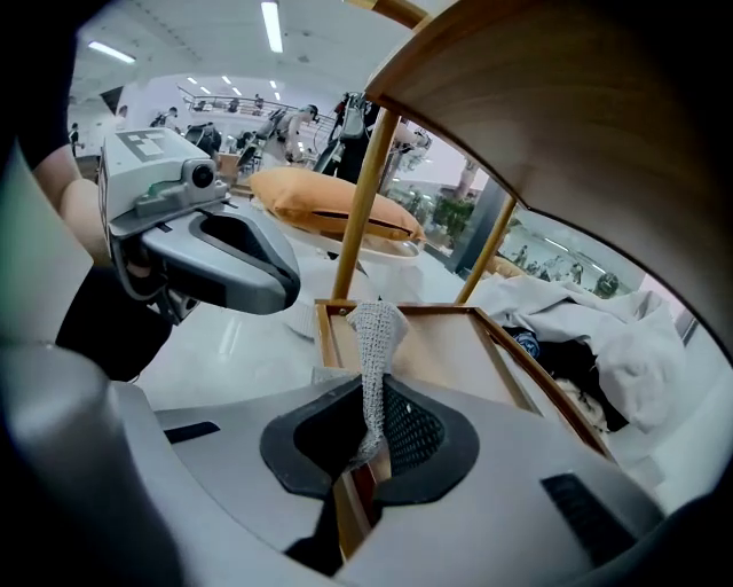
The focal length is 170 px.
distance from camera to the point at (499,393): 0.169 m.
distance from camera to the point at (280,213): 0.268 m.
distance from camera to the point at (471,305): 0.299 m.
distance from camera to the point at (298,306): 0.590 m.
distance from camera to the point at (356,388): 0.087 m.
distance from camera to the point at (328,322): 0.162 m.
